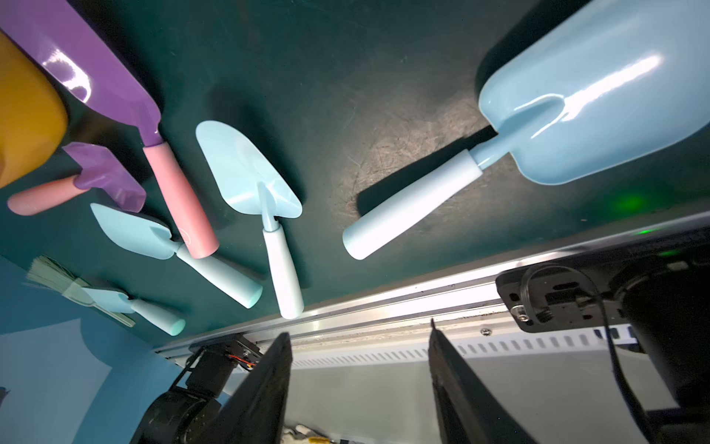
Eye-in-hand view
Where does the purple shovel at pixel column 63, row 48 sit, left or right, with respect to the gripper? Looks like left.
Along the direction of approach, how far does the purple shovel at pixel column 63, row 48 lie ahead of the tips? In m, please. 0.126 metres along the approach axis.
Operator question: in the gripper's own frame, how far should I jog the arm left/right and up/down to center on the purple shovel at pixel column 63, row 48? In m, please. Move 0.194 metres to the left and 0.103 metres up.
